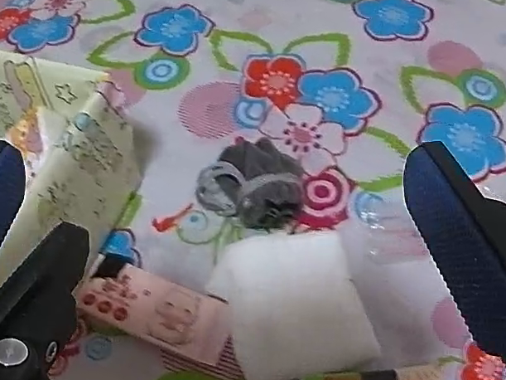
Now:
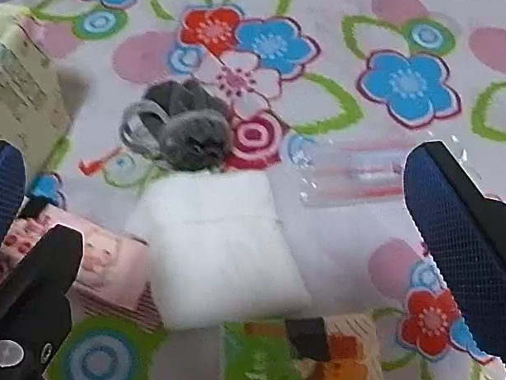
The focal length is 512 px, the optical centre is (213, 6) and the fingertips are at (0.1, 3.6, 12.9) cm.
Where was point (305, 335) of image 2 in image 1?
out of view
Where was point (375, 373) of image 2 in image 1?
out of view
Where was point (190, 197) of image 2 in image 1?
[267, 257]
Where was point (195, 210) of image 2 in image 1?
[271, 269]
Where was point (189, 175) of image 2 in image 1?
[264, 234]
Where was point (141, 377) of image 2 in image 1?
out of view
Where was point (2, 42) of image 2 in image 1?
[85, 110]
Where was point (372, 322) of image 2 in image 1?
[437, 371]
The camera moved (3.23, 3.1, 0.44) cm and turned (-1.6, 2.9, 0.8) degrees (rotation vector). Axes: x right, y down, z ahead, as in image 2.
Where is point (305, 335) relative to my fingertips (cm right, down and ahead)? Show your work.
In image 1: out of view, so can't triangulate
Depth by eye ~ 19.3 cm
Right of the camera ~ 4.2 cm
Down from the camera ~ 14.8 cm
Offset = (right, down, depth) - fingertips = (4.2, 14.8, 19.3) - (0.1, 3.6, 12.9) = (4.1, 11.2, 6.4) cm
Between the fingers? no
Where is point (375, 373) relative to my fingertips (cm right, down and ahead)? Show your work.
In image 1: out of view, so can't triangulate
Depth by eye ~ 17.3 cm
Right of the camera ~ 7.1 cm
Down from the camera ~ 16.1 cm
Offset = (right, down, depth) - fingertips = (7.1, 16.1, 17.3) - (0.1, 3.6, 12.9) = (7.0, 12.5, 4.4) cm
Between the fingers? no
